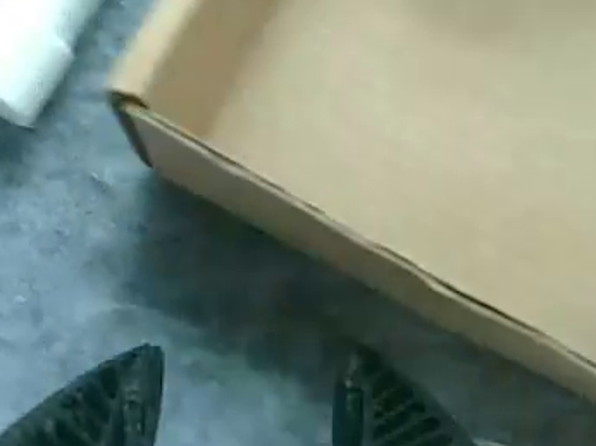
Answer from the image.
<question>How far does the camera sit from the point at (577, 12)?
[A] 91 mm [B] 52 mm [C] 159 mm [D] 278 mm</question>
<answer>C</answer>
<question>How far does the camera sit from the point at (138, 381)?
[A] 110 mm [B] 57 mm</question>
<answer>A</answer>
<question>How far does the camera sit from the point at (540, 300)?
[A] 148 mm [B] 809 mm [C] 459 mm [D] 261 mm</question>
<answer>A</answer>
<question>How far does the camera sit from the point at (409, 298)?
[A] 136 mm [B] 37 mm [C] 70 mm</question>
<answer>A</answer>
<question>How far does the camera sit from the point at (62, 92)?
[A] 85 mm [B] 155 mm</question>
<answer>B</answer>
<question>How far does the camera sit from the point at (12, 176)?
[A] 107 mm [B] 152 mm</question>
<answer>B</answer>
